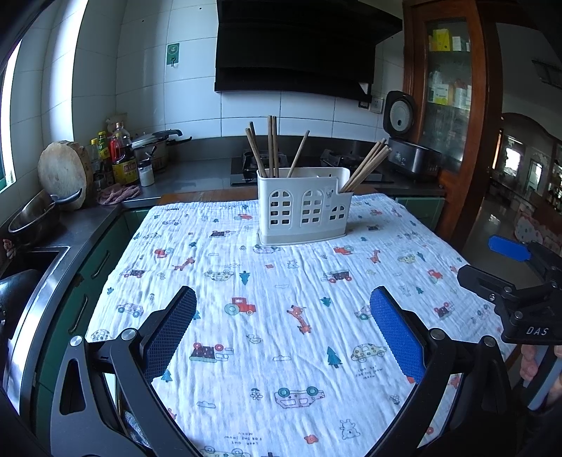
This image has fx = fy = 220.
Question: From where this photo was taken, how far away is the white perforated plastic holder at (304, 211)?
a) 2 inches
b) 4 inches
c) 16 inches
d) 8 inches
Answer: c

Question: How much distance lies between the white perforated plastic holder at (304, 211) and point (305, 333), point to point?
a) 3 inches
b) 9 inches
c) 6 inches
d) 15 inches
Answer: b

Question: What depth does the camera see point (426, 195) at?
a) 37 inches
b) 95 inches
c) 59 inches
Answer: a

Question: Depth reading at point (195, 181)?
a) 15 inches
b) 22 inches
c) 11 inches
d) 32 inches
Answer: d

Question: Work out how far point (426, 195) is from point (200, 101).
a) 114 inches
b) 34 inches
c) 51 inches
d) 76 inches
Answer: c

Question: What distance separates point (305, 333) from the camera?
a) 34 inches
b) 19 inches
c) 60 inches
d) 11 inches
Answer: d

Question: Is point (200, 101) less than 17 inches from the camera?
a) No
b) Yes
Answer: a

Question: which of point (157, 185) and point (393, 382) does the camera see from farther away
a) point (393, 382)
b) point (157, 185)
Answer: b

